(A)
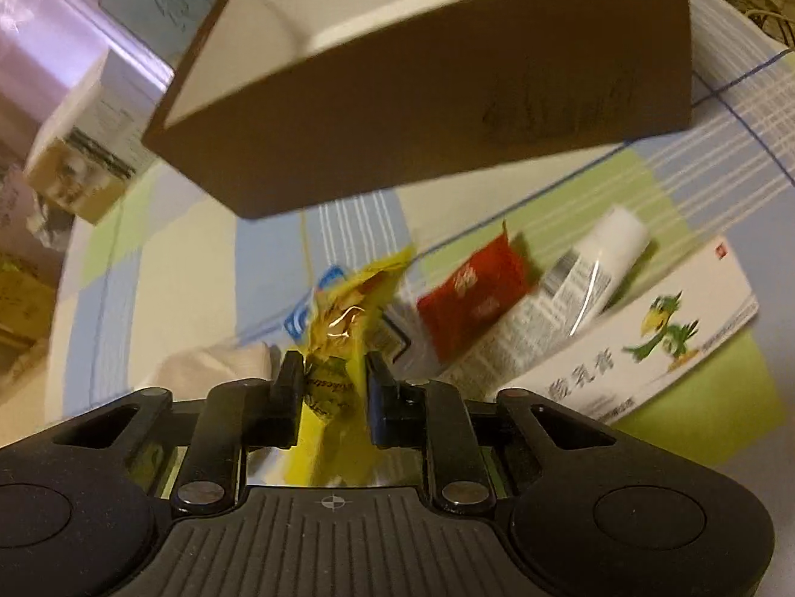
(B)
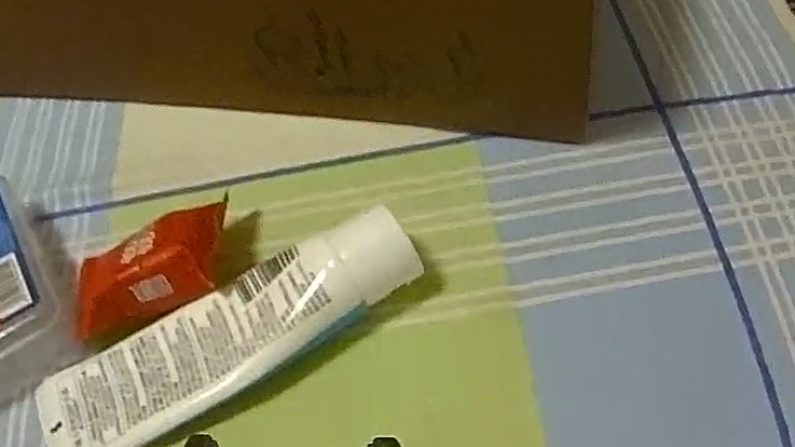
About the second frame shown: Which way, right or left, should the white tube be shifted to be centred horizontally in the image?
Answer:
right
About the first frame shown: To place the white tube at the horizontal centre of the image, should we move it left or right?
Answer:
left
